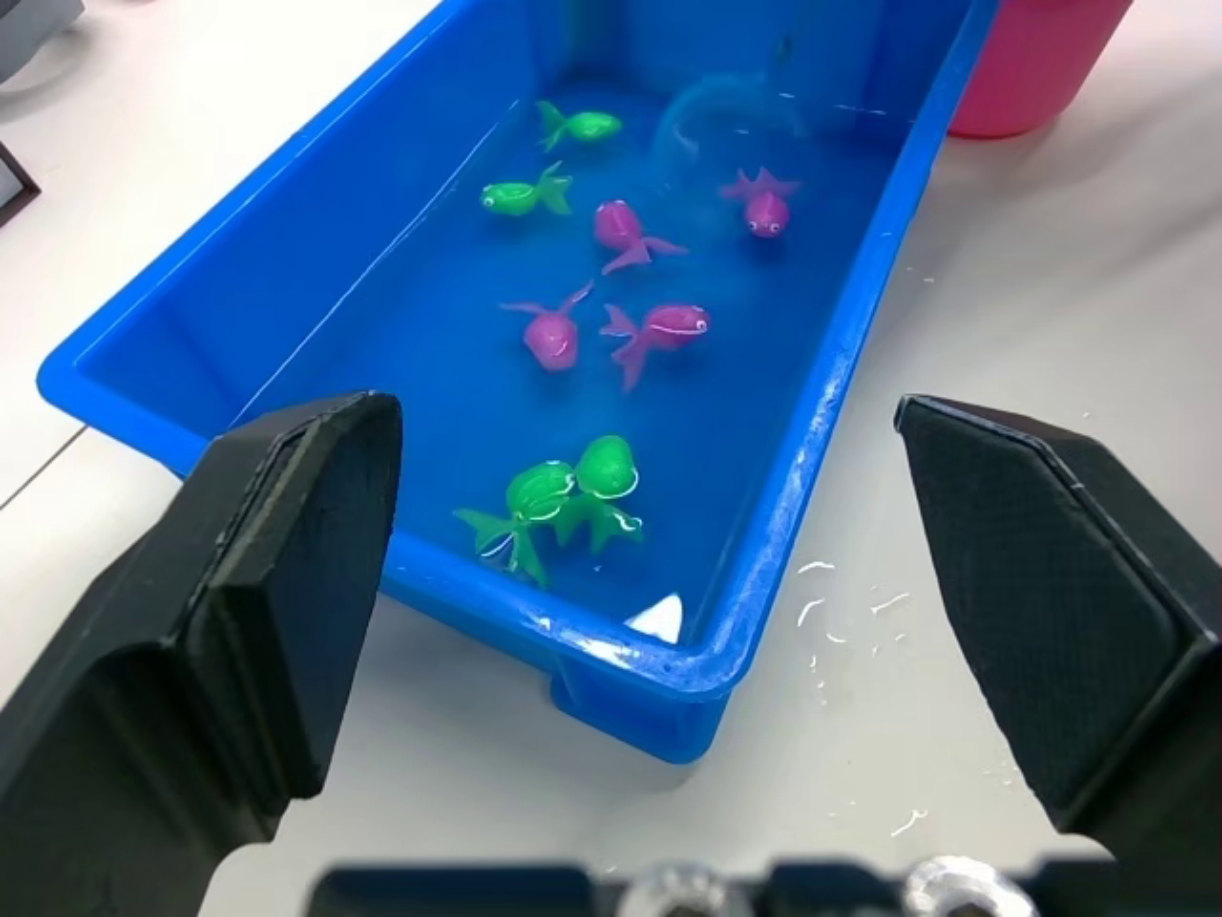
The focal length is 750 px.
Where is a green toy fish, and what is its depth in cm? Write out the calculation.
Pixel: (510, 199)
Edge pixels: (485, 189), (568, 189)
Apparent size = 568 - 485 = 83 px
Real size ≈ 3.3 cm
Depth = focal length * real size / apparent size = 750 * 3.3 / 83 = 29.8 cm
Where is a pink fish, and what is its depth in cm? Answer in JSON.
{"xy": [617, 228], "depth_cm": 28.3}
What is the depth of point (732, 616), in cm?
15.0
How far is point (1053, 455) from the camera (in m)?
0.070
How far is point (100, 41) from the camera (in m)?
0.451
